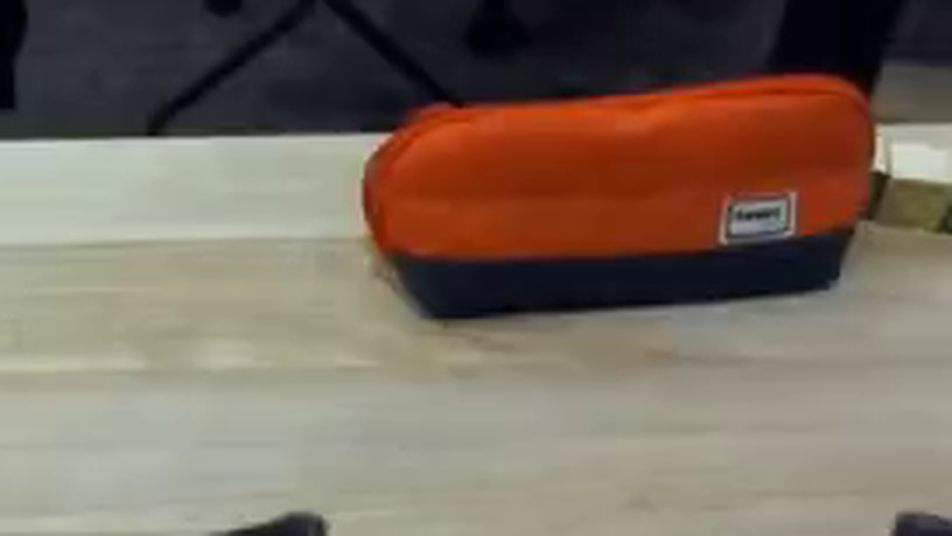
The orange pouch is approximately 9.3 cm in width.
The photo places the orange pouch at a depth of 56.4 cm.
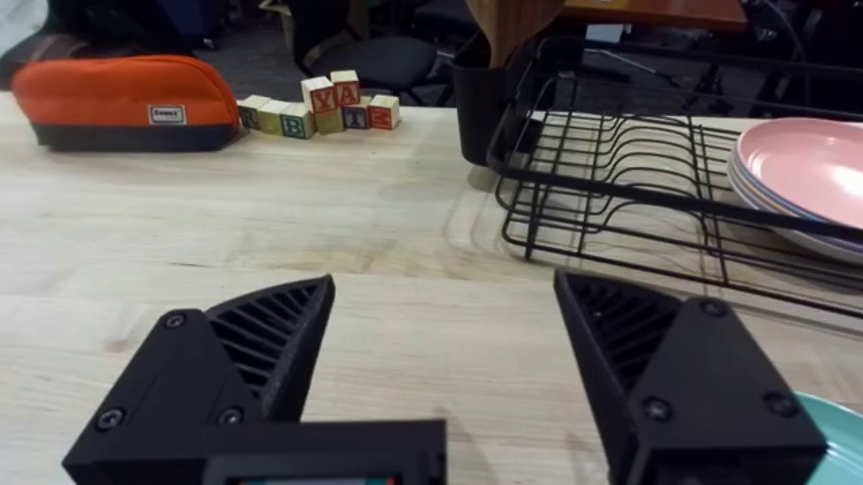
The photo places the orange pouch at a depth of 53.0 cm.
